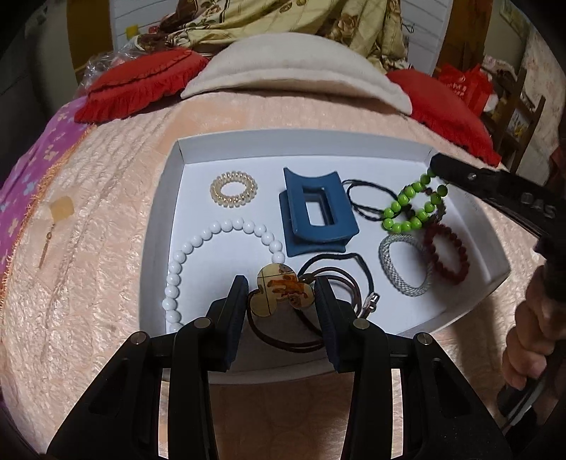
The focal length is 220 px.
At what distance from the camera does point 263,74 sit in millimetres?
303

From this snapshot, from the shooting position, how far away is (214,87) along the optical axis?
0.305 meters

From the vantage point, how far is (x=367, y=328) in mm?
75

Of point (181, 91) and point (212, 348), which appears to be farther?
point (181, 91)

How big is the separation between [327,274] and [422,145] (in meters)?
0.238

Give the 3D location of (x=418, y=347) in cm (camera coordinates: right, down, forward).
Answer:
(5.2, 4.3, 6.1)

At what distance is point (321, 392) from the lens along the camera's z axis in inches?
4.30

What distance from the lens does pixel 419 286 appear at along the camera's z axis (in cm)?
15.2

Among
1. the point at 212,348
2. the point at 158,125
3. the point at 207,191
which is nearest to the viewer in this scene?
the point at 212,348

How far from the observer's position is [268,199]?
19.4 centimetres

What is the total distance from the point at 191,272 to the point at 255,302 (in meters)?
0.060

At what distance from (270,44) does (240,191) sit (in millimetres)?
335

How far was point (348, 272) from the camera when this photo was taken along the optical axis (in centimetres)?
15.8

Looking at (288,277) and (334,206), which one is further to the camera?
(334,206)

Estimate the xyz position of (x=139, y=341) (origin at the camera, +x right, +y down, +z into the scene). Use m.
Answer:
(-0.054, 0.042, 0.064)

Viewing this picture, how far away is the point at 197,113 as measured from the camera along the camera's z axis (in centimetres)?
27.0

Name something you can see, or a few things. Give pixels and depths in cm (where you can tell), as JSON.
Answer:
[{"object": "green bead bracelet", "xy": [406, 209]}, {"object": "brown cord", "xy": [301, 339]}, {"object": "beige pillow", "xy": [283, 67], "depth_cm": 30.0}, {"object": "silver mesh bracelet", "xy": [403, 265]}, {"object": "clear coil hair tie", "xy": [233, 187]}, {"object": "black cord necklace", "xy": [332, 256]}]

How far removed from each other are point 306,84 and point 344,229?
30.8 centimetres
